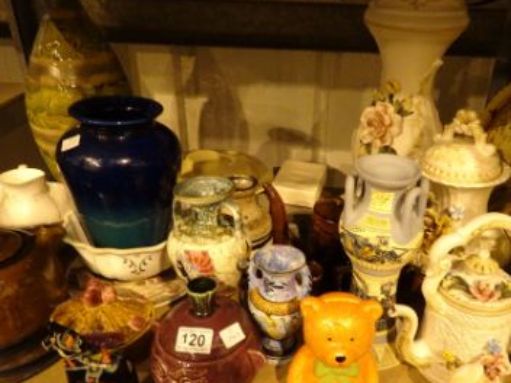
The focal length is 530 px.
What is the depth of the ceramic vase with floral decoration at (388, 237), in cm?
69.6
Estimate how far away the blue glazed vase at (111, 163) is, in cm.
76.3
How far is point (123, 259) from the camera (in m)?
0.83
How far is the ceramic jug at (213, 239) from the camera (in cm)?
74.9
